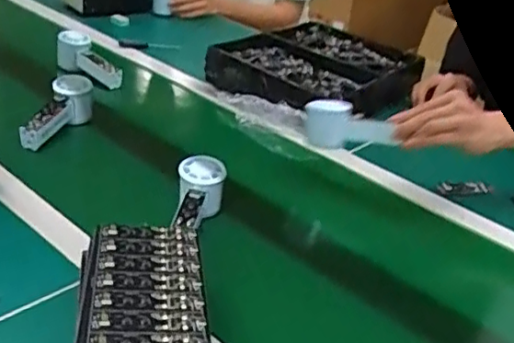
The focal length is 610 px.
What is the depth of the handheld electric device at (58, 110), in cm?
88.8
